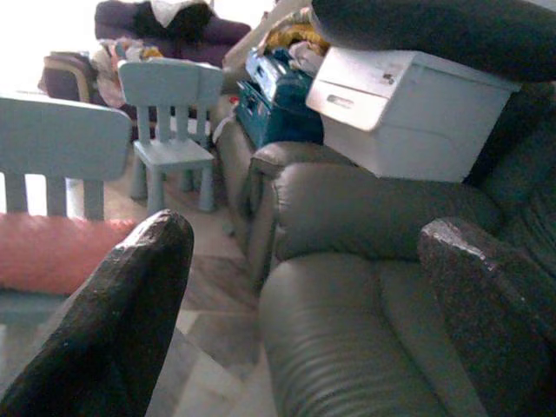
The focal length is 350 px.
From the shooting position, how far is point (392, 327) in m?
0.647

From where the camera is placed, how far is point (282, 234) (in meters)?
0.780

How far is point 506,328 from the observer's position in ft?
0.219

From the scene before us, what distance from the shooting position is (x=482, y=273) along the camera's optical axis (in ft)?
0.240

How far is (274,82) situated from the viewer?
1.144 m

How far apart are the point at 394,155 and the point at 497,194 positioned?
12.35 inches

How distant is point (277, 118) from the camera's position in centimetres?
112.0

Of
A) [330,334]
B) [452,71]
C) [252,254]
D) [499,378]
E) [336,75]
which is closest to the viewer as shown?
[499,378]

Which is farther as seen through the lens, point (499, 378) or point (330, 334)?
point (330, 334)

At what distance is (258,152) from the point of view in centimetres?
106.4

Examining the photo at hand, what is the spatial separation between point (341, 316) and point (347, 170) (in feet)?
1.198

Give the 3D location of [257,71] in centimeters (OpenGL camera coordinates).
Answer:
(-7.6, 51.6, -136.7)

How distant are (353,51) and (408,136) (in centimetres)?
29.3

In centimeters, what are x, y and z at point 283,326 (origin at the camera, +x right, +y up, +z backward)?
(1.2, -22.5, -66.5)

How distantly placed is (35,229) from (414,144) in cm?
89.1

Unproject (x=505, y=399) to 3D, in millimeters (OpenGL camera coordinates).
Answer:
(44, -37, -68)

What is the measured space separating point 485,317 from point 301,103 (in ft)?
3.520

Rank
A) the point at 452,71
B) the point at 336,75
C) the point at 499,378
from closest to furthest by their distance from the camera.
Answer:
1. the point at 499,378
2. the point at 452,71
3. the point at 336,75

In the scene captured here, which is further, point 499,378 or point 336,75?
point 336,75

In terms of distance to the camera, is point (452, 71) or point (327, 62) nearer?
point (452, 71)

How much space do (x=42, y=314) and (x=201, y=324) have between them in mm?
486

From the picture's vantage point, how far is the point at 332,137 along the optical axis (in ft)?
3.591

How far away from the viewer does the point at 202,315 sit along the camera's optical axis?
115.3 centimetres
